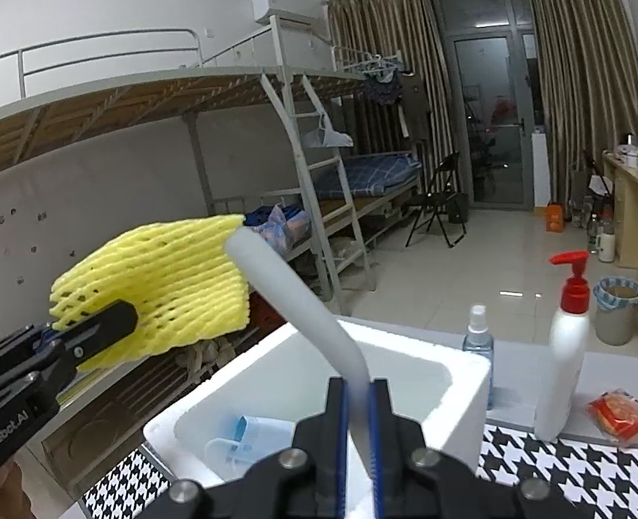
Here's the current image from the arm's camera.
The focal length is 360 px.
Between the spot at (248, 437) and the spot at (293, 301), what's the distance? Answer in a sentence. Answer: Measured point to point, the spot at (248, 437) and the spot at (293, 301) are 7.4 inches apart.
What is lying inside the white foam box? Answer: A clear, bluish plastic cup
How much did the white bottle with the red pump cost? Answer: Can't tell from the photo
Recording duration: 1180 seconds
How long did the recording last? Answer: The recording lasted 1180 seconds.
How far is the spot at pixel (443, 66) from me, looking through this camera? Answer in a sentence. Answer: The spot at pixel (443, 66) has a depth from the camera of 125.8 inches.
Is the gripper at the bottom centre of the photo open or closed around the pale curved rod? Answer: Closed on the rod
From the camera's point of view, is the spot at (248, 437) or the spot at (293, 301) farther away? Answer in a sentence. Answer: Given the spot at (293, 301) and the spot at (248, 437), the farther one from the lens is the spot at (248, 437).
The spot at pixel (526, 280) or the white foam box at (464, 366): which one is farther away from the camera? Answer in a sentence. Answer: Of the spot at pixel (526, 280) and the white foam box at (464, 366), the more remote from the camera is the spot at pixel (526, 280).
